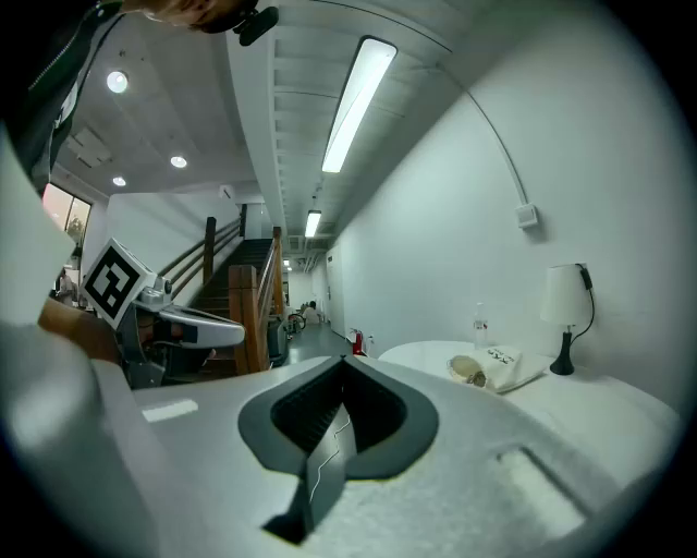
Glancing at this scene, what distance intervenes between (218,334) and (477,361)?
2.191 feet

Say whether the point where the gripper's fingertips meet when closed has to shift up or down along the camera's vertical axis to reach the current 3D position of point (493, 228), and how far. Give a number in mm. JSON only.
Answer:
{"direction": "up", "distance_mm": 288}

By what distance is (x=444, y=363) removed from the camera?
603 millimetres

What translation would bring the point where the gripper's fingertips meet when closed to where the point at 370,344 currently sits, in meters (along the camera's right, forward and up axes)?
(0.314, 1.945, -0.839)

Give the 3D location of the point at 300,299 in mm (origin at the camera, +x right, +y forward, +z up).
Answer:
(-1326, 4519, -637)

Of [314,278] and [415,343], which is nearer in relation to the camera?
[415,343]

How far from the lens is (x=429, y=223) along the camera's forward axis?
1.061 metres

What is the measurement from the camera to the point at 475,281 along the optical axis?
759mm

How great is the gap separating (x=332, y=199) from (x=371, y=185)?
988 mm

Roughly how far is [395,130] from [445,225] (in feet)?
3.751

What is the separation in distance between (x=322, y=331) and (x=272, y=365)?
1.785 m

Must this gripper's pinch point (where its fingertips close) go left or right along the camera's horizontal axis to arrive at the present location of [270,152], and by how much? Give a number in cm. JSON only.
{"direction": "left", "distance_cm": 69.0}

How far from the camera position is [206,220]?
2605 millimetres

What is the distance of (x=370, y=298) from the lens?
80.63 inches

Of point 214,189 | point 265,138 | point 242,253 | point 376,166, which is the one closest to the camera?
point 265,138

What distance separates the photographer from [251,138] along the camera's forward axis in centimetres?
100.2

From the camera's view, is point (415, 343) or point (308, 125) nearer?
point (415, 343)

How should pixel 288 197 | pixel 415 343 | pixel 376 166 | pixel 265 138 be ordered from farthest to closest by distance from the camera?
pixel 288 197, pixel 376 166, pixel 265 138, pixel 415 343

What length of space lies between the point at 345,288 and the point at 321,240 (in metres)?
1.823

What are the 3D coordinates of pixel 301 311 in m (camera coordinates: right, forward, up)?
(-1.266, 4.393, -0.951)

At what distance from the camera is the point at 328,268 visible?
12.913ft

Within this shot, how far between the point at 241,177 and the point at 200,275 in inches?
86.00

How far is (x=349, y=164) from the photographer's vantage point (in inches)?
70.90

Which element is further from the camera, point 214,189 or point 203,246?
point 214,189

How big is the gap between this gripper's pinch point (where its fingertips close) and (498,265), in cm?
90.6

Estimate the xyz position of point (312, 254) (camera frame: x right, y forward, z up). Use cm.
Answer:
(-97.0, 446.4, 60.6)

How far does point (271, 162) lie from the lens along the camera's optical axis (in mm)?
1361
